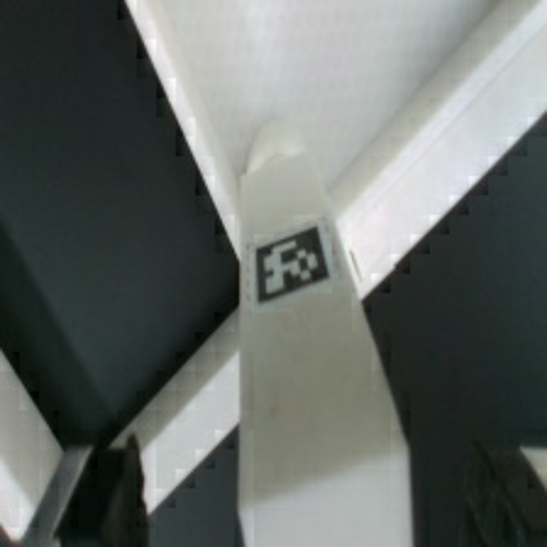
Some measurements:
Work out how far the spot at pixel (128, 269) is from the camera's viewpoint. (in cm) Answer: The spot at pixel (128, 269) sits about 21.6 cm away.
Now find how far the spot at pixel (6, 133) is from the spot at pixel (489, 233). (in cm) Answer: Best guess: 26.1 cm.
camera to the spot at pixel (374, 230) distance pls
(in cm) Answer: That's 18.3 cm.
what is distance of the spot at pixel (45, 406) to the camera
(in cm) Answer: 23.3 cm from the camera.
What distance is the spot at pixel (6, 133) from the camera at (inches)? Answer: It's roughly 7.7 in from the lens.
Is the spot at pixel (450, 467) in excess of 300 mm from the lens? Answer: No
